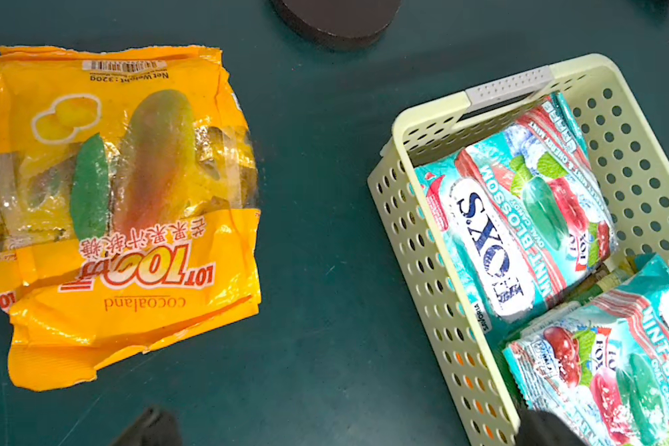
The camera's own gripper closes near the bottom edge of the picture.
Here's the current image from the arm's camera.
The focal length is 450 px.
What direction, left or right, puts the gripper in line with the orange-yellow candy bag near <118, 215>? left
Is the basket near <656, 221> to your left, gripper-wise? no
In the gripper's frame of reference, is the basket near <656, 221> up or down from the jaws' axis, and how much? down 94 millimetres
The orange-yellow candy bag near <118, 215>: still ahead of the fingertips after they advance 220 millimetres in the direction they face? no
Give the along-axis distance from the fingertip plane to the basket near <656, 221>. approx. 235 millimetres
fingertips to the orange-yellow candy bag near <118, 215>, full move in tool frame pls left 130 millimetres, down 42 millimetres, forward 155 millimetres
